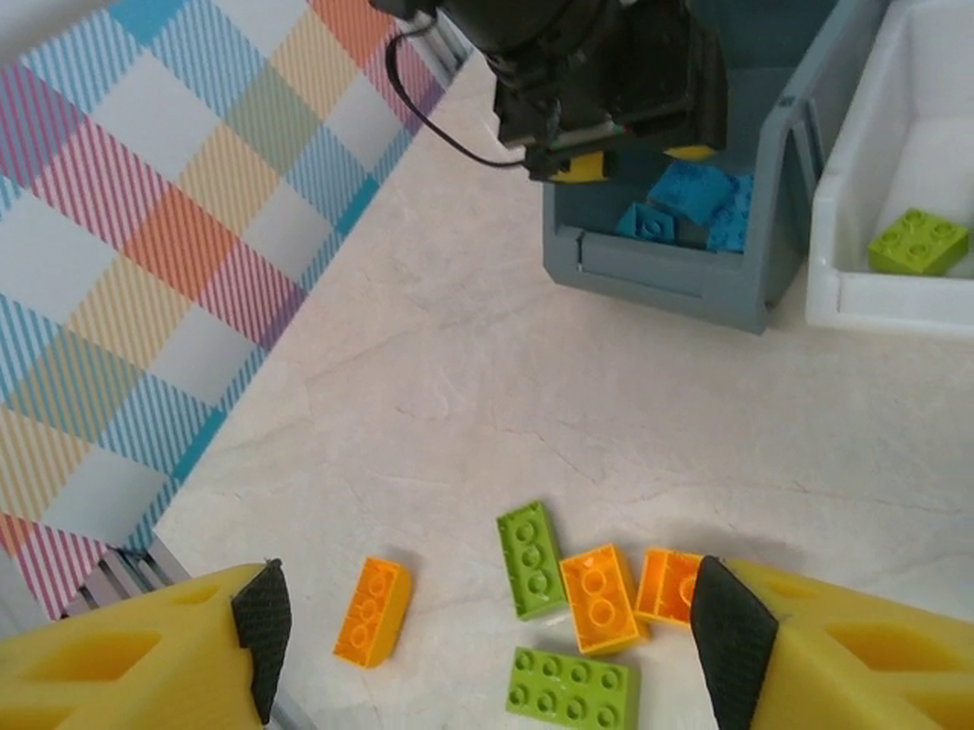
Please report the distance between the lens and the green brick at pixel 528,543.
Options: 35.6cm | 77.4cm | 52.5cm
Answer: 35.6cm
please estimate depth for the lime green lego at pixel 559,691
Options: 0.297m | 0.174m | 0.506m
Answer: 0.297m
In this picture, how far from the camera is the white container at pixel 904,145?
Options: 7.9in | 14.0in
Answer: 14.0in
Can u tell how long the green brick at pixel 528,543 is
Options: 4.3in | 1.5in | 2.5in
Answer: 2.5in
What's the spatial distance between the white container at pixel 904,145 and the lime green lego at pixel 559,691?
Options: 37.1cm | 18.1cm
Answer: 37.1cm
